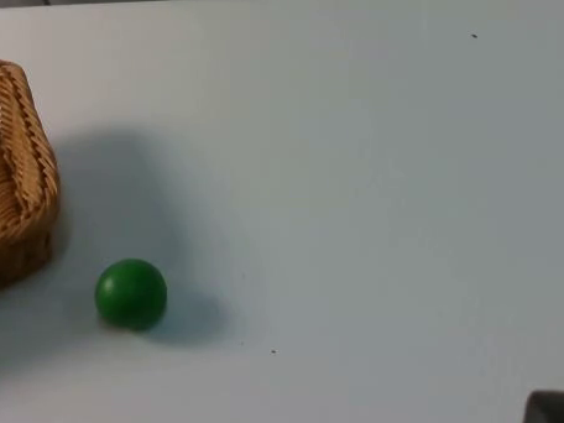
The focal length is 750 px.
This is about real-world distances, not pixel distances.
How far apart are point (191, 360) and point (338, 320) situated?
0.095m

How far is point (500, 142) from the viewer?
57.6cm

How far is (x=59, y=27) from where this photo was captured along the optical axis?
2.429 feet

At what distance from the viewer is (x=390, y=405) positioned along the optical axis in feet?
1.408

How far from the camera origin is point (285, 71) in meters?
0.665

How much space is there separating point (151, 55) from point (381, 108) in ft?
0.735

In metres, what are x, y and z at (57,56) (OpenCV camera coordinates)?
(-0.207, -0.143, 0.707)

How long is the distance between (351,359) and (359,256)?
8.2cm

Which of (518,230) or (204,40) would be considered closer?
(518,230)

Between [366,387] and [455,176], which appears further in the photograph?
[455,176]

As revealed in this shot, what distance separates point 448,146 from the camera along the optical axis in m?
0.579

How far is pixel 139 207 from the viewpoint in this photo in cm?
56.0

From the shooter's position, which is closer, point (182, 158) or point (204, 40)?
point (182, 158)

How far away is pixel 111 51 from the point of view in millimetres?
707

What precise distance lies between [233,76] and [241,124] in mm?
67

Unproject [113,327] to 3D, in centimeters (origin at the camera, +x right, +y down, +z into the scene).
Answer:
(-10.9, 7.5, 48.4)

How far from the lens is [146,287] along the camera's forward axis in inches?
18.14
